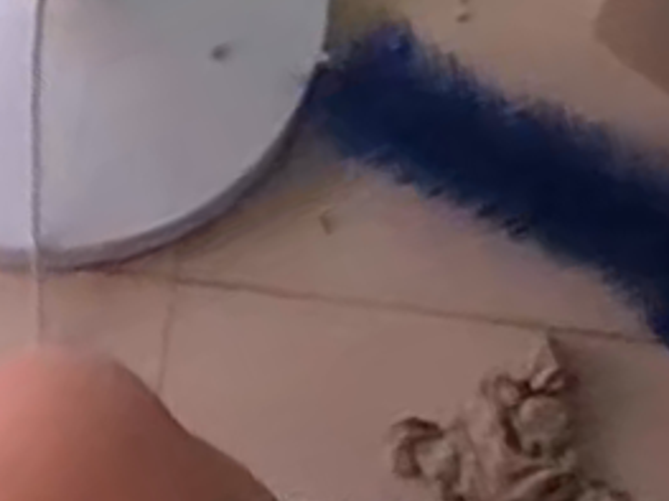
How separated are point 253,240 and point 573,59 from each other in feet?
0.83

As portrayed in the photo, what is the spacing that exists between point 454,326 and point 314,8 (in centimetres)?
21.8

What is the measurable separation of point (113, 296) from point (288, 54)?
0.18 m

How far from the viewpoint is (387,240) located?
103.3 centimetres

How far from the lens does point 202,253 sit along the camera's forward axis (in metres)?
1.01

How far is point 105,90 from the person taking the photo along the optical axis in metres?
0.99

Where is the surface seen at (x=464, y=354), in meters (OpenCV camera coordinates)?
(0.076, 0.061, 0.989)

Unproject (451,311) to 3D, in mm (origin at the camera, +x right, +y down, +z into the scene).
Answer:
(71, 37, 1029)

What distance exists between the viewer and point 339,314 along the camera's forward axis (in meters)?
1.01

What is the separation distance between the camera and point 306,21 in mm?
1036

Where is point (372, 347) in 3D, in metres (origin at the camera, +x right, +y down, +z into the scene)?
(0.022, 0.058, 0.997)

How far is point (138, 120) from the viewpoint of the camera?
0.99m

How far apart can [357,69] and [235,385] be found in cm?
20.4

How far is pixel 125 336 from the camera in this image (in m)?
0.99

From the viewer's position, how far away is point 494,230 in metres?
1.05

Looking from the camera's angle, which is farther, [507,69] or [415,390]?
[507,69]

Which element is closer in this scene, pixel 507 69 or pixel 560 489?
pixel 560 489

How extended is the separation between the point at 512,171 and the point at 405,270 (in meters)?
0.09

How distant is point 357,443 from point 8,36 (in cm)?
32.4

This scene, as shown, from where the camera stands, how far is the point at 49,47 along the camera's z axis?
0.97m

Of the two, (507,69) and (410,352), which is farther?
(507,69)
